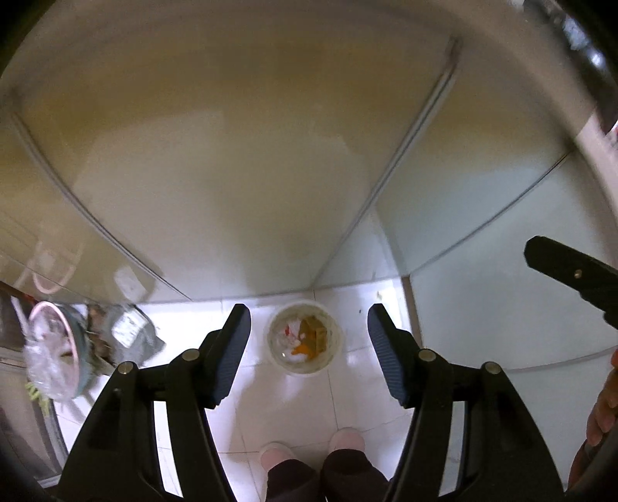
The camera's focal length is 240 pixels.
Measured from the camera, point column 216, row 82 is 0.11 metres away.
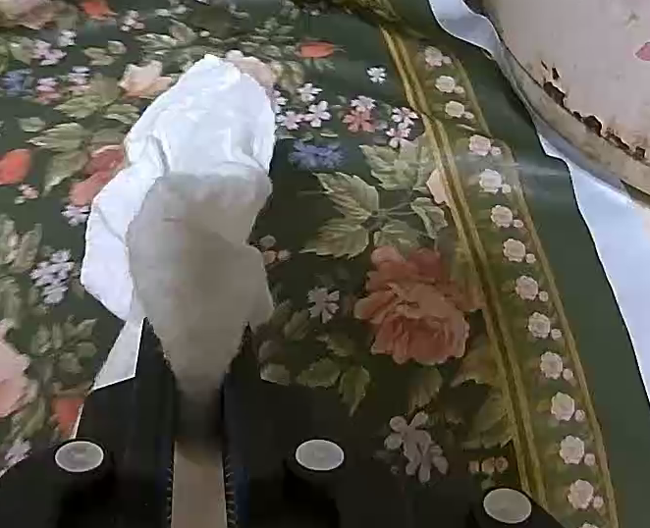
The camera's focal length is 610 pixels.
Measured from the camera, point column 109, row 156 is 0.31 metres away.
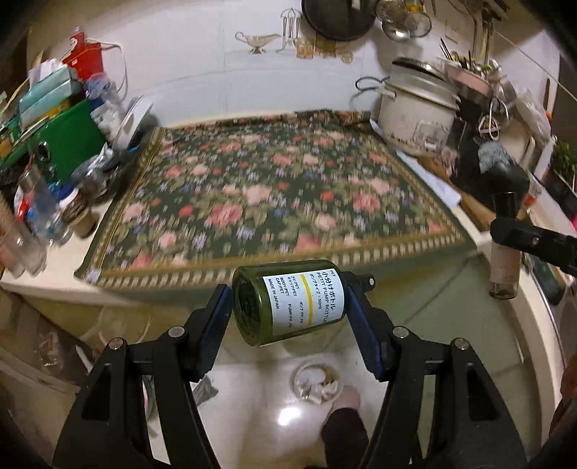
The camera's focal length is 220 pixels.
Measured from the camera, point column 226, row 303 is 0.10 metres away.
